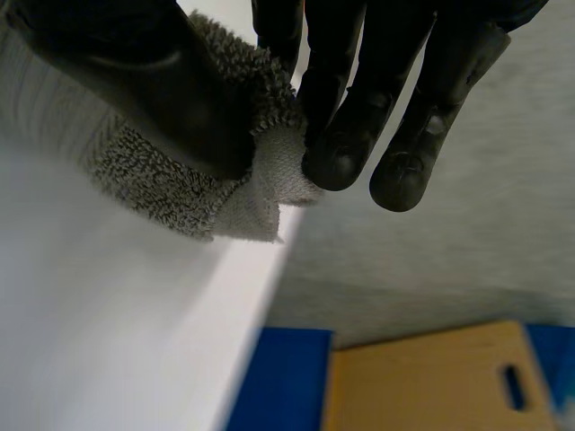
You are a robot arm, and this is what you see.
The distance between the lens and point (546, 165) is 59.0cm.
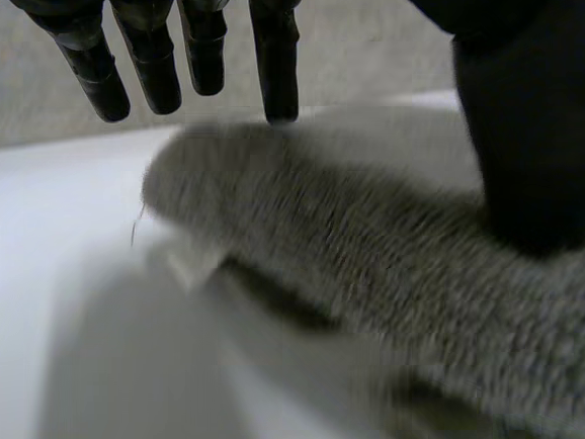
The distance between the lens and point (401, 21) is 73.9cm.
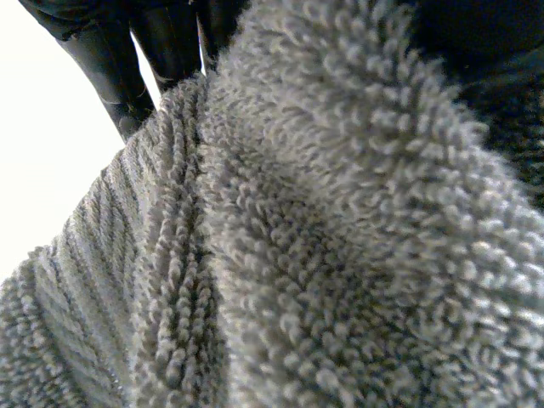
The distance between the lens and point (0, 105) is 54.9cm.
